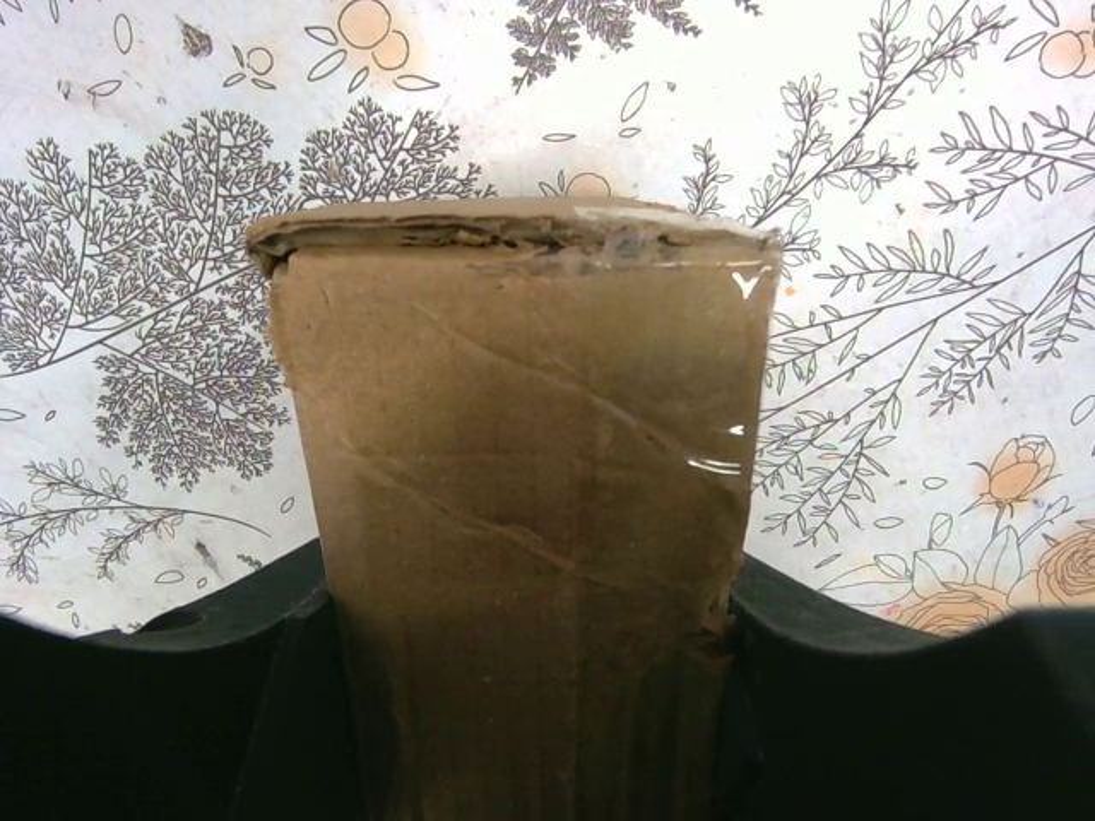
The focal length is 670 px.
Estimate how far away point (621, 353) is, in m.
0.072
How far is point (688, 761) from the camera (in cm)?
8.6
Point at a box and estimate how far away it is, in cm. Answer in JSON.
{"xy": [522, 377], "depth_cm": 7.2}
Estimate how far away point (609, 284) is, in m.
0.069
